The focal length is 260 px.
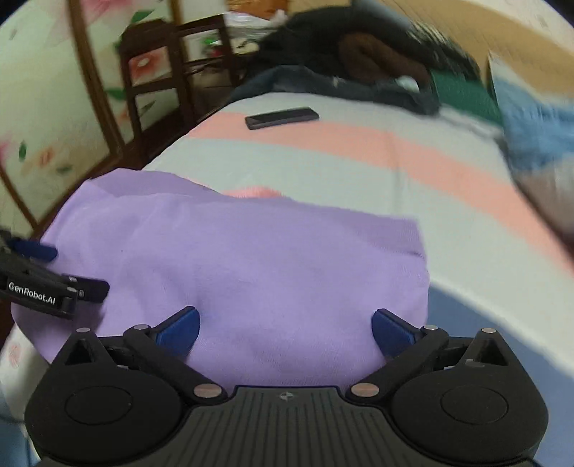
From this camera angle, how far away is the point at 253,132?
485 millimetres

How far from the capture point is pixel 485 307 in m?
0.225

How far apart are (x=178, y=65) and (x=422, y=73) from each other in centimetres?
75.4

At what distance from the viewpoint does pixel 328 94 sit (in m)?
0.602

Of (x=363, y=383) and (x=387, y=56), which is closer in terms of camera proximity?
(x=363, y=383)

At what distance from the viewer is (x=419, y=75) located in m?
0.540

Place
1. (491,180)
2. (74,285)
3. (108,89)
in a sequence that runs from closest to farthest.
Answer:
(74,285), (491,180), (108,89)

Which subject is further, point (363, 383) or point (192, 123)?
point (192, 123)

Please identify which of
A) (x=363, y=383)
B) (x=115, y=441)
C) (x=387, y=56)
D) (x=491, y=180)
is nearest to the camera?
(x=115, y=441)

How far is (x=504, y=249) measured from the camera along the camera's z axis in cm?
27.7

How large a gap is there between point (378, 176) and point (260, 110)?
1.145 ft

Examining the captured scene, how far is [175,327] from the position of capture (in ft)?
0.327

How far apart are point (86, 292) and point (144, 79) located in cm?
165.8

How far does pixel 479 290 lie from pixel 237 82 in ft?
4.003

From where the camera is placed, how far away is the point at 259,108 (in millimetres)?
568

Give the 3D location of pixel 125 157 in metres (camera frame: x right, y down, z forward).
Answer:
(-0.976, -0.558, 1.321)

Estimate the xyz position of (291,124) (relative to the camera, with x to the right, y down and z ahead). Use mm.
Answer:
(8, -256, 501)

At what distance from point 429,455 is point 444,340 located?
51 mm

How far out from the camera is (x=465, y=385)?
0.050 m

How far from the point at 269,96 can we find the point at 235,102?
9.3 centimetres

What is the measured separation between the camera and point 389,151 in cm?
42.0

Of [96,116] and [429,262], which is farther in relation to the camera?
[96,116]

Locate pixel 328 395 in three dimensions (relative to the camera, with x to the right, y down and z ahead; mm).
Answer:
(10, 34, 56)
